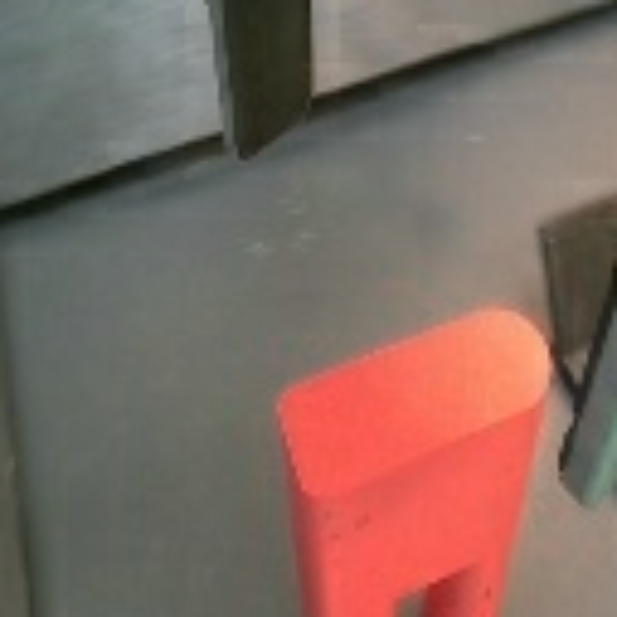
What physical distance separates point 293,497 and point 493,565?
0.227 ft

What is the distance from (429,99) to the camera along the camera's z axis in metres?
0.385

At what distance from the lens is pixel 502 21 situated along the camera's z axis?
39.3 centimetres

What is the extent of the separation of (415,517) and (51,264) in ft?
0.718

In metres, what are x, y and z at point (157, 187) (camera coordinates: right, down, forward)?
(-0.068, -0.041, 0.362)

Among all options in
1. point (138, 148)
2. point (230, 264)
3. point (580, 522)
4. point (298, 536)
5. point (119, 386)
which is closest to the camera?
point (298, 536)

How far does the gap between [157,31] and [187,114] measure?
0.096 feet

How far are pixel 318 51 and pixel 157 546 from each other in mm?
197

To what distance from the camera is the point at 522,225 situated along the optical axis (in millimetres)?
337

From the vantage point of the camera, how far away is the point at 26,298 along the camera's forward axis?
331 mm

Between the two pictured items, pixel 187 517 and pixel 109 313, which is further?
pixel 109 313

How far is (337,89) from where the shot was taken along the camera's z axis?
0.379 m

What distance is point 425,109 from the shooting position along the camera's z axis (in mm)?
382

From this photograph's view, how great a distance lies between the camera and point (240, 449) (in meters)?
0.286

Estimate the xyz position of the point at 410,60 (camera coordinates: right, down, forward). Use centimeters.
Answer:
(5.1, -9.1, 38.4)

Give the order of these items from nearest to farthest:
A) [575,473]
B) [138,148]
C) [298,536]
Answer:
[575,473]
[298,536]
[138,148]

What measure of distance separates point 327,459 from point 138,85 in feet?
0.766

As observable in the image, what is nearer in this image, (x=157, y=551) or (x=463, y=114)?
(x=157, y=551)

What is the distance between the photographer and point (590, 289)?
28.9 centimetres

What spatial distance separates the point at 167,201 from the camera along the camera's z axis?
35.7 centimetres

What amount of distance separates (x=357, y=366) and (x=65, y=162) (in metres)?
0.222

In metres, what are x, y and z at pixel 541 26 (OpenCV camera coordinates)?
(0.122, -0.110, 0.402)
